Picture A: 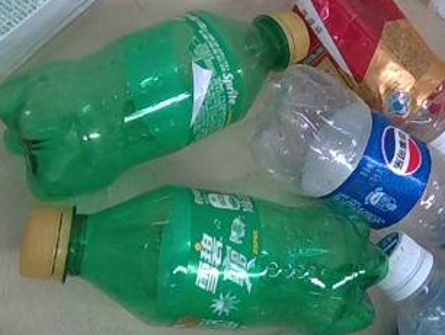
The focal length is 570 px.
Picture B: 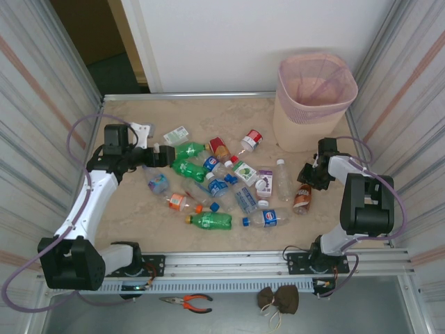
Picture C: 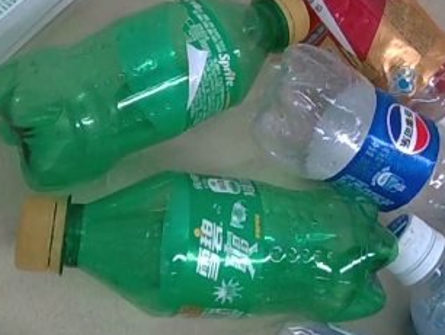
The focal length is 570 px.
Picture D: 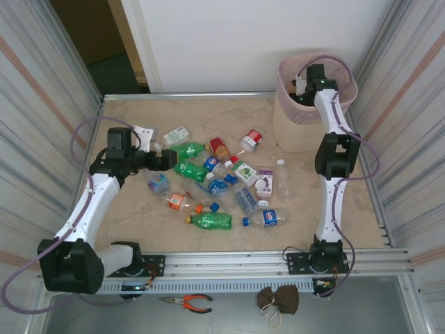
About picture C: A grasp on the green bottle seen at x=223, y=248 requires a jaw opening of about 5.5 cm.
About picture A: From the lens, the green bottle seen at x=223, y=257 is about 23.0 cm away.
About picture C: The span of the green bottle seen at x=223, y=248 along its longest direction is 15.5 cm.
